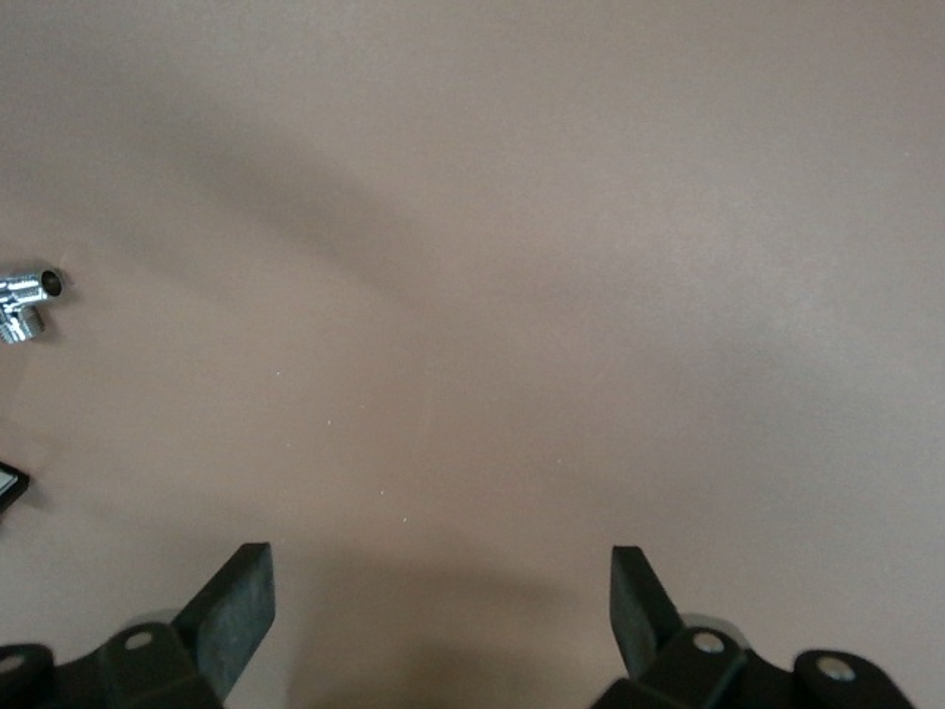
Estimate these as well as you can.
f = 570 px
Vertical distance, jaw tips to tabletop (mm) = 184
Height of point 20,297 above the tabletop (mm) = 17
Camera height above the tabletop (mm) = 313
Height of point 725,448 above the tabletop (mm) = 0
